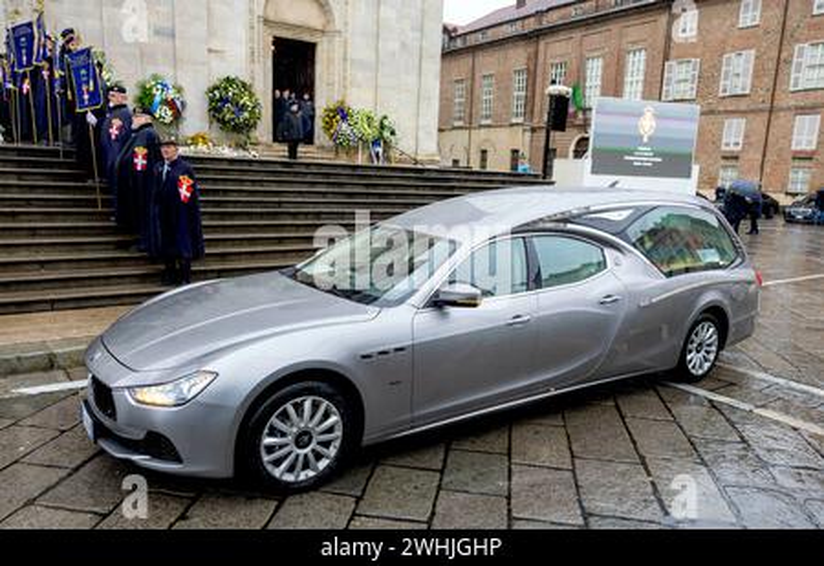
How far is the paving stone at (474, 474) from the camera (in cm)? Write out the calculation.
Edges: (444, 471), (507, 477)
Real span ≈ 36.6 cm
Span in pixels = √((507 − 444)² + (477 − 471)²) = 63 px
Focal length ≈ 640 px
Distance from the camera = focal length × real span ÷ span in pixels = 640 × 36.6 ÷ 63 = 371.8 cm
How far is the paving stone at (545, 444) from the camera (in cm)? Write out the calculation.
Edges: (511, 446), (569, 446)
Real span ≈ 36.6 cm
Span in pixels = 569 − 511 = 58 px
Distance from the camera = focal length × real span ÷ span in pixels = 640 × 36.6 ÷ 58 = 403.9 cm
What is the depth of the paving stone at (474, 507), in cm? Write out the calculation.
Edges: (435, 509), (507, 510)
Real span ≈ 37.0 cm
Span in pixels = √((507 − 435)² + (510 − 509)²) = 72 px
Distance from the camera = focal length × real span ÷ span in pixels = 640 × 37.0 ÷ 72 = 328.9 cm
